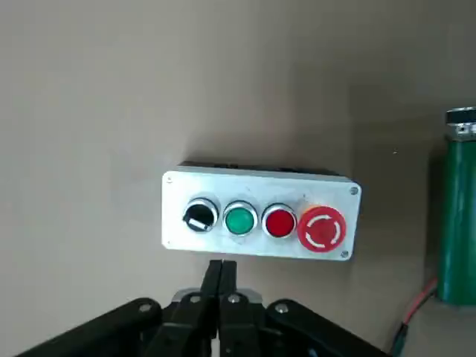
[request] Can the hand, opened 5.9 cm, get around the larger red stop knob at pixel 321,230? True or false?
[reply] true
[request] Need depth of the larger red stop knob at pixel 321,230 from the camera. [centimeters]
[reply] around 22.8 cm
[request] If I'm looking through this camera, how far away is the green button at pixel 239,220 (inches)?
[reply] around 9.4 in
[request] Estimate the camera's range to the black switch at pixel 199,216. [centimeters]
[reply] around 23.8 cm
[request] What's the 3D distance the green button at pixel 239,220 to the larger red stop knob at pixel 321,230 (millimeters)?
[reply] around 66 mm
